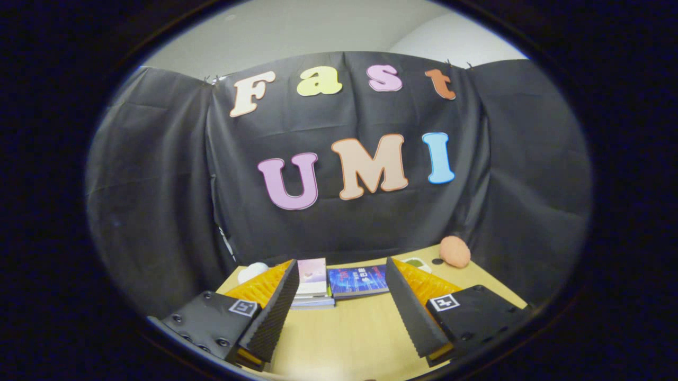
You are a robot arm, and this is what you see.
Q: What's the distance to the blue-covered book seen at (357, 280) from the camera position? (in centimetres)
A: It's about 54.3 cm away.
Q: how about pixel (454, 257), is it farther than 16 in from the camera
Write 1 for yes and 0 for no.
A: 1
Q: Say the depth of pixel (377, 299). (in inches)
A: That's 19.2 in.
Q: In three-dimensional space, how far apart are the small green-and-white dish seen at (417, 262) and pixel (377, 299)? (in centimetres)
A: Close to 25.8 cm.
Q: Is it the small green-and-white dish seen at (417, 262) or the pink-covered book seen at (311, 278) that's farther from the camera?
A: The small green-and-white dish, it's more distant.
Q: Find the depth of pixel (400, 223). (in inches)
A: Estimated at 34.2 in.
